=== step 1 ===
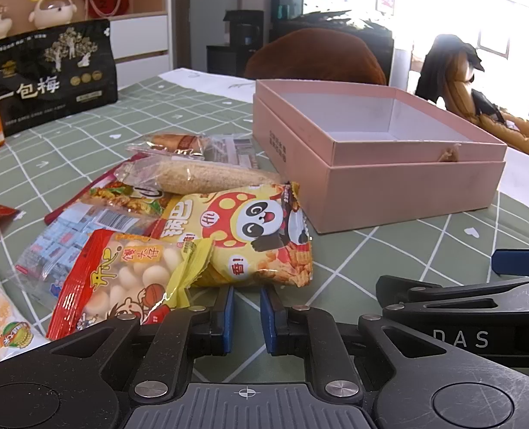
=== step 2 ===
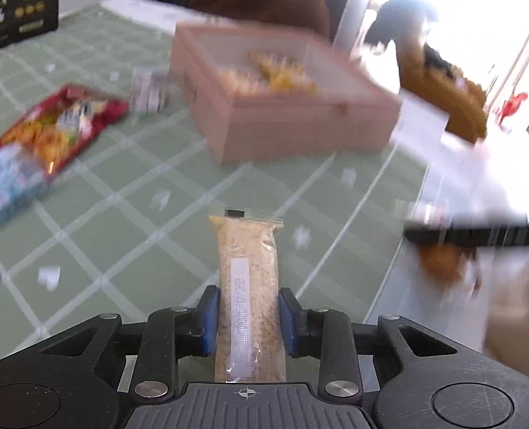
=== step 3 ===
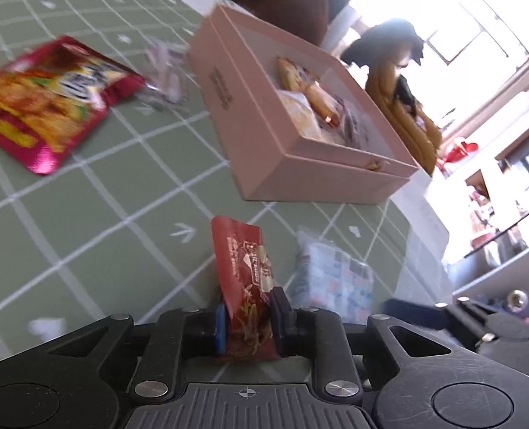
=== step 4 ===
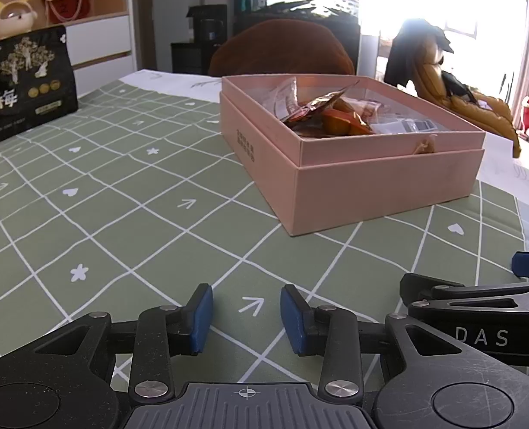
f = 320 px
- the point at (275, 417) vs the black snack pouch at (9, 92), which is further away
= black snack pouch at (9, 92)
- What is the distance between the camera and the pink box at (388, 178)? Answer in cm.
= 21.1
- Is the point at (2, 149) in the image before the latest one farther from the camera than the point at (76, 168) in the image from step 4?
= no
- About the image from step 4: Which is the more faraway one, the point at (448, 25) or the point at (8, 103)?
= point at (448, 25)
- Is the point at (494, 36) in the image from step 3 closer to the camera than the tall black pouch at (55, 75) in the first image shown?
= no
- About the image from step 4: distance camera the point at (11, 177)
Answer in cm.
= 27.2
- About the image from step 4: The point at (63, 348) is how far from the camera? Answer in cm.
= 7.1
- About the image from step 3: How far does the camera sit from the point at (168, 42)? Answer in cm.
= 30.1
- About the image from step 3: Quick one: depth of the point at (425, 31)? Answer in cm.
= 356.5
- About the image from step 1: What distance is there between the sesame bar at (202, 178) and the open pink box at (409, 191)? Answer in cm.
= 15.0
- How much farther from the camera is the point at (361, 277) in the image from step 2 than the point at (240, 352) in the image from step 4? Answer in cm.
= 8.2
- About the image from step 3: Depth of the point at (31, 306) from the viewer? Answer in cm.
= 11.5
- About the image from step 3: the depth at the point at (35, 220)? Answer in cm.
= 13.7
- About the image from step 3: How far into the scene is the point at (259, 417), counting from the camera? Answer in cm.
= 5.2
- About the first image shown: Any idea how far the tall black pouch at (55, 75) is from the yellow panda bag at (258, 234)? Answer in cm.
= 48.0
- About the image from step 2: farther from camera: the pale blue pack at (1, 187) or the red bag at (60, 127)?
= red bag
